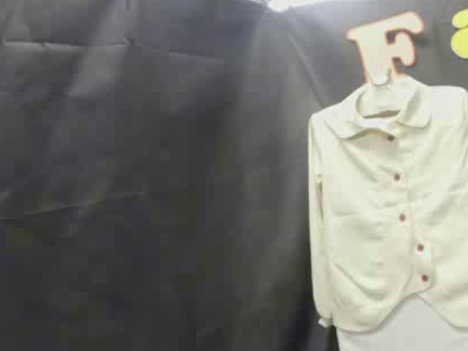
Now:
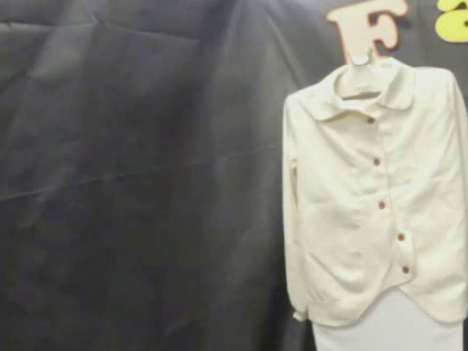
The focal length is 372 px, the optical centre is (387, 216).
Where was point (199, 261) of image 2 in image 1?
[229, 270]
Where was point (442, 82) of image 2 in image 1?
[457, 100]
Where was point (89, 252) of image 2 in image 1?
[125, 261]
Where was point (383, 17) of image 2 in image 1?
[400, 35]
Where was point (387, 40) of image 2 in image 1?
[405, 57]
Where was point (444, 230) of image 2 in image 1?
[461, 240]
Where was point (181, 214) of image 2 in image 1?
[212, 225]
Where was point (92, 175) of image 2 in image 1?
[128, 189]
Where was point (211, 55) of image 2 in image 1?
[237, 74]
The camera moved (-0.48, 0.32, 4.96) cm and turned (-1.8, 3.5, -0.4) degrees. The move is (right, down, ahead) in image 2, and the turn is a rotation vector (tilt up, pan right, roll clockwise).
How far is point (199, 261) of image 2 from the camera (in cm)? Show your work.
Match in image 1: (229, 270)
Lens distortion: too large to triangulate
Depth by eye ~ 76.2 cm
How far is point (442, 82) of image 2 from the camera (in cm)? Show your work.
Match in image 1: (457, 100)
Lens distortion: too large to triangulate
Depth by eye ~ 75.0 cm
